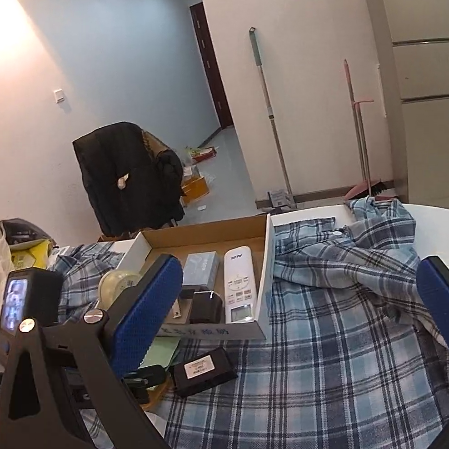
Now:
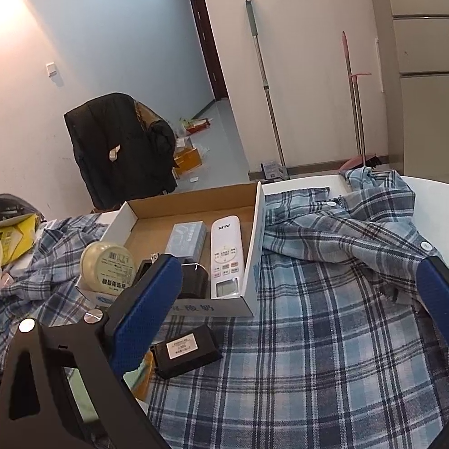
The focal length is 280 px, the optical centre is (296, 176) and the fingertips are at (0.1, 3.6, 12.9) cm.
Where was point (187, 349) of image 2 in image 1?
[204, 369]
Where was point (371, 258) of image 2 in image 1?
[375, 283]
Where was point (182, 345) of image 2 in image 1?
[199, 365]
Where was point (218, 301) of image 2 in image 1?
[233, 325]
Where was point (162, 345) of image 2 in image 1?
[180, 366]
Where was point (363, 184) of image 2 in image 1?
[366, 213]
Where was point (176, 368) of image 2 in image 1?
[193, 387]
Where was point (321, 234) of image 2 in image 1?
[328, 262]
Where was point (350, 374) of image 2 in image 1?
[357, 388]
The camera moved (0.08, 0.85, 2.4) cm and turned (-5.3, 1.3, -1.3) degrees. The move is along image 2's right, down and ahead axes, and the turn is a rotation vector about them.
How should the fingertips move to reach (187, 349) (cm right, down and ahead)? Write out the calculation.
In image 1: (204, 369)
Lens distortion: too large to triangulate
Depth: about 20.8 cm
Right of the camera: about -10.1 cm
Down from the camera: about 16.0 cm
Offset = (right, down, depth) - fingertips = (-10.1, 16.0, 20.8) - (0.1, 3.6, 12.9) = (-10.2, 12.4, 7.9) cm
Would closing now pinch that exact spot? no
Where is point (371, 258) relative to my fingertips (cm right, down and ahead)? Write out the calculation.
In image 1: (375, 283)
Lens distortion: too large to triangulate
Depth: about 24.2 cm
Right of the camera: about 6.9 cm
Down from the camera: about 7.5 cm
Offset = (right, down, depth) - fingertips = (6.9, 7.5, 24.2) - (0.1, 3.6, 12.9) = (6.8, 3.9, 11.3) cm
Would closing now pinch that exact spot? no
